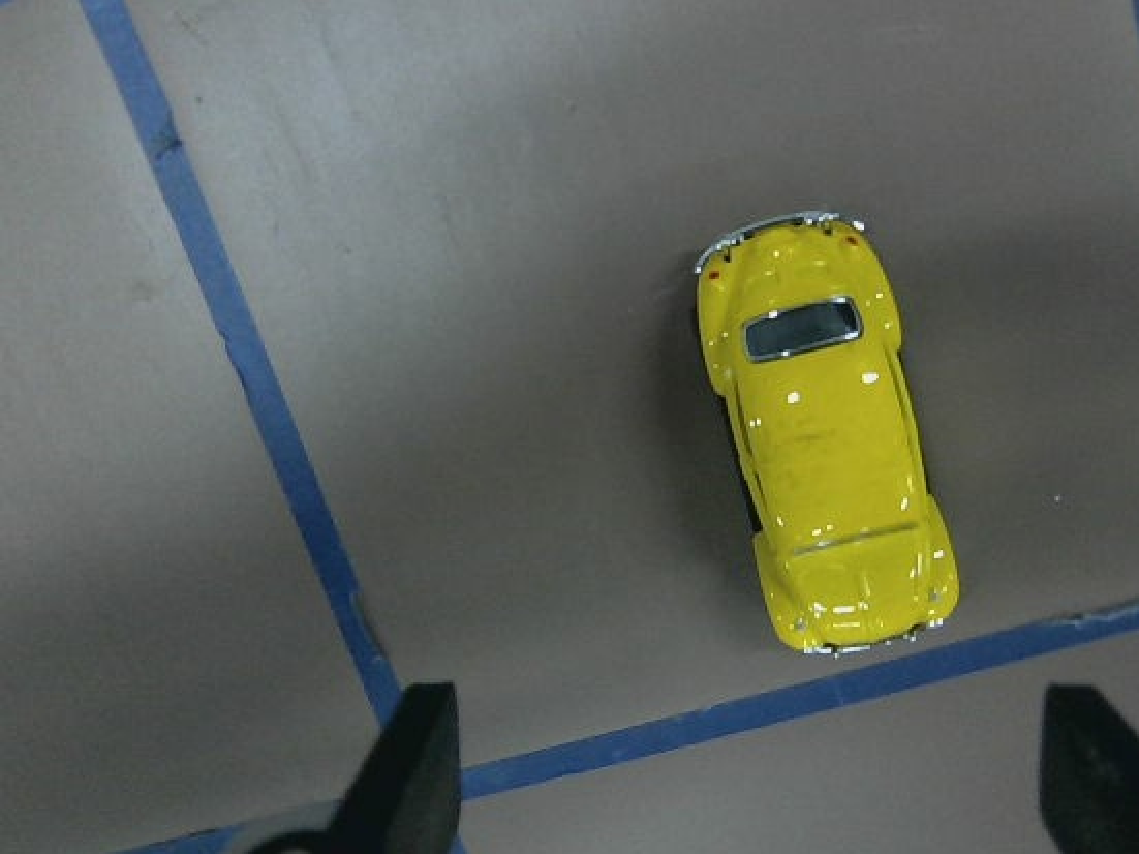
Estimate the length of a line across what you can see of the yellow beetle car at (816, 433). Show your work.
True size ≈ 4.1 cm
Endpoints: (736, 454), (910, 410)
Apparent size = √((910 − 736)² + (454 − 410)²) = 179 px
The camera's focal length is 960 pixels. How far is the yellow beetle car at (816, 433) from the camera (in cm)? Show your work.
Distance from the camera = focal length × true size / apparent size = 960 × 4.1 / 179 = 22.0 cm
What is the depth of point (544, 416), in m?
0.252
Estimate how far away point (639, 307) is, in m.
0.245
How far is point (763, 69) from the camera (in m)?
0.232
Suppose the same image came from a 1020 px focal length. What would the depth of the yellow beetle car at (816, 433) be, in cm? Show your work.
Distance from the camera = focal length × true size / apparent size = 1020 × 4.1 / 179 = 23.4 cm
